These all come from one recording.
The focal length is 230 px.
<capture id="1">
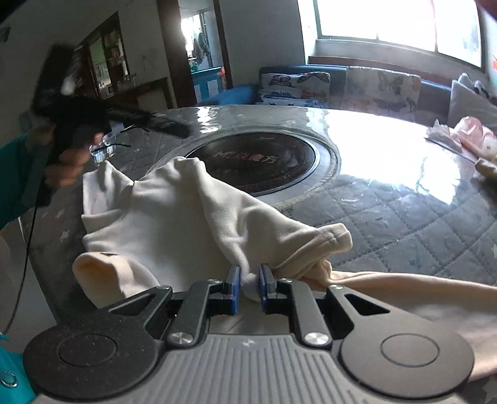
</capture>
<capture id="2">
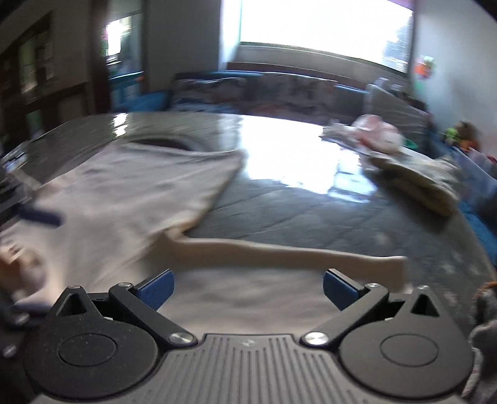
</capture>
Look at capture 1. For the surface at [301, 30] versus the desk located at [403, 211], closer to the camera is the desk located at [403, 211].
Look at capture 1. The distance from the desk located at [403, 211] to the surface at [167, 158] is 38.9cm.
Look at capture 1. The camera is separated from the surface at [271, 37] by 160.8cm.
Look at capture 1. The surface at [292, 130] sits 43.5cm from the camera.
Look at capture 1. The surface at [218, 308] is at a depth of 8.8cm.
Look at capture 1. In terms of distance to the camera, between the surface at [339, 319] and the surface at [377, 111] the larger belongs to the surface at [377, 111].
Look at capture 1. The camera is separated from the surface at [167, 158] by 40.5cm.
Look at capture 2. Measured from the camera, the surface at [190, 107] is 158.9cm away.
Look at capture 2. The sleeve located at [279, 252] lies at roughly 18.9cm from the camera.
